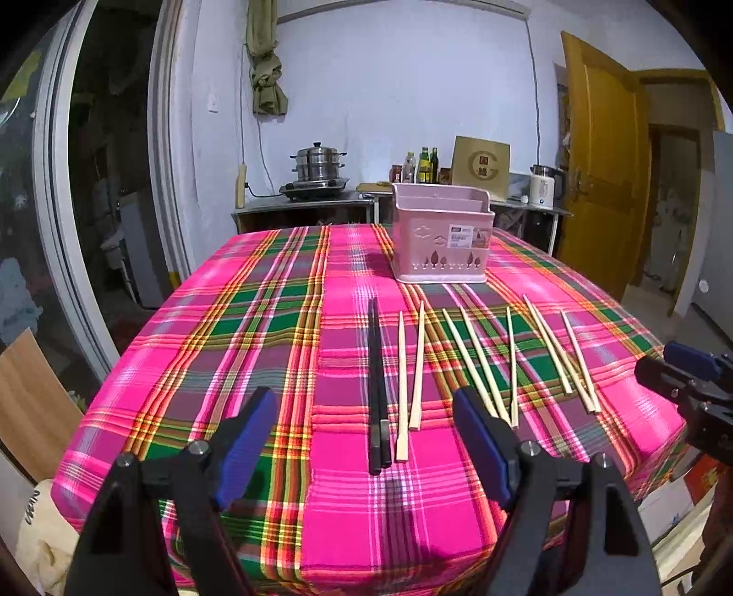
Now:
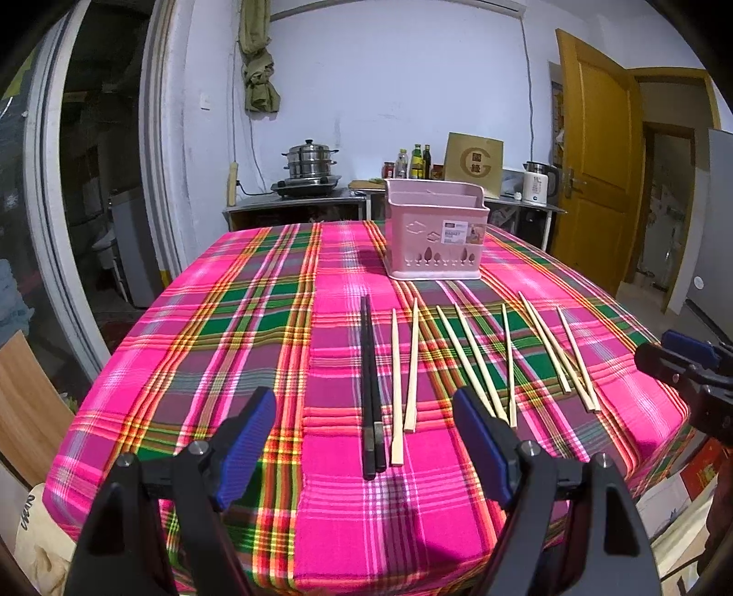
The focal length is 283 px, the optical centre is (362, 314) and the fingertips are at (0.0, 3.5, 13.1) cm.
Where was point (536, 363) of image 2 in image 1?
[538, 365]
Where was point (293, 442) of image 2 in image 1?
[302, 438]
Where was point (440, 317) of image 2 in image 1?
[446, 320]
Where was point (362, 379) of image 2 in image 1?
[369, 379]
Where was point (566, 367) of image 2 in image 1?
[567, 369]
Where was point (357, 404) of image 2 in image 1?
[364, 402]
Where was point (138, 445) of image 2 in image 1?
[149, 441]
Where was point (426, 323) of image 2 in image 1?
[432, 326]
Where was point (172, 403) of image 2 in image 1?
[184, 401]
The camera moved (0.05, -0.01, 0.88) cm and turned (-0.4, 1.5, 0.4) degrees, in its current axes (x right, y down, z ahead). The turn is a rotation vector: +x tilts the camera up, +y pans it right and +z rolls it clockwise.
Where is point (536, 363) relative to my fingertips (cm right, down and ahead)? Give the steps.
In image 1: (538, 365)
Lens distortion: too large to triangulate
Estimated depth ≈ 24.0 cm
Right of the camera ≈ 17.3 cm
Down from the camera ≈ 4.8 cm
From the fingertips = (right, down, depth) − fingertips = (17.3, 4.8, 24.0) − (0.0, 3.5, 13.1) = (17.3, 1.3, 10.9) cm
Between the fingers? no
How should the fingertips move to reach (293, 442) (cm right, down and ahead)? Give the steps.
In image 1: (302, 438)
Lens distortion: small
Without the rotation = (302, 438) rotated by (0.4, -1.5, -0.4) degrees = (295, 437)
Disparity in y = 437 − 442 = -5 px, too small to triangulate
Estimated depth ≈ 17.9 cm
Right of the camera ≈ -4.9 cm
Down from the camera ≈ 8.9 cm
From the fingertips = (right, down, depth) − fingertips = (-4.9, 8.9, 17.9) − (0.0, 3.5, 13.1) = (-4.9, 5.4, 4.8) cm
Between the fingers? no
